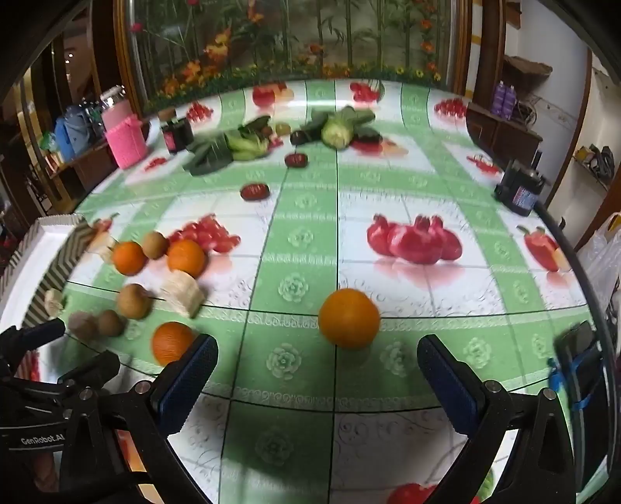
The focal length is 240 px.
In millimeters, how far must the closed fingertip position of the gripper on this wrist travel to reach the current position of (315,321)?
18

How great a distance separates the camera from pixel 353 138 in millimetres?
316

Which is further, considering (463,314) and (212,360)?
(463,314)

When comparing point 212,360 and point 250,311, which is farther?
point 250,311

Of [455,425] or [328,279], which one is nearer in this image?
[455,425]

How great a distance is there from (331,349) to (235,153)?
27.6 cm

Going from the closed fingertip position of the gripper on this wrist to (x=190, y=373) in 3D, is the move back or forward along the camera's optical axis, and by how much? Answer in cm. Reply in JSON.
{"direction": "back", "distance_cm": 5.2}

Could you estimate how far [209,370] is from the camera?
0.095 meters

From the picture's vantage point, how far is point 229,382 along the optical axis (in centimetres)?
12.1

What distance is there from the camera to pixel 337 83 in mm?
372

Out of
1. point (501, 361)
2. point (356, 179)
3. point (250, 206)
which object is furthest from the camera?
point (356, 179)

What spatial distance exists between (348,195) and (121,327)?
239 millimetres

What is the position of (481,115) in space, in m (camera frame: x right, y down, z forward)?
(0.882, -0.815, 0.859)

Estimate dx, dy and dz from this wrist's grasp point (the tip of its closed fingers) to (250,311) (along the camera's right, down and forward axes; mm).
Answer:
(-45, -7, 22)

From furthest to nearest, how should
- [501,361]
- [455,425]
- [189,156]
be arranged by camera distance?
1. [189,156]
2. [501,361]
3. [455,425]

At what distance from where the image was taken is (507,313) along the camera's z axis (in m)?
0.141

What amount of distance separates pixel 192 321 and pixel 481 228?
0.272m

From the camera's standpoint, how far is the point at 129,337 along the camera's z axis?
13.5cm

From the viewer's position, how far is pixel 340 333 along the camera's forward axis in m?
0.119

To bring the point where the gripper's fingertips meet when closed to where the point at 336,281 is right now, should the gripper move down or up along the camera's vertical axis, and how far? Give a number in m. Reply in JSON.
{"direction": "up", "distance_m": 0.026}

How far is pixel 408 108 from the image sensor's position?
1.262 feet

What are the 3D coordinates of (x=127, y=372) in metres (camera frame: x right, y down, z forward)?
(-0.135, 0.075, 0.117)

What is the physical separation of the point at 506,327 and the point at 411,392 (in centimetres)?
9.5

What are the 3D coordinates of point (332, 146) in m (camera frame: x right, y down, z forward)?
(0.022, -0.167, 0.301)

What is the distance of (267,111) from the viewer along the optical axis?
414 mm

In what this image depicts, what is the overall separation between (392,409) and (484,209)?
0.239 meters

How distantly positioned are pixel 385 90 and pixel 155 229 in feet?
1.542
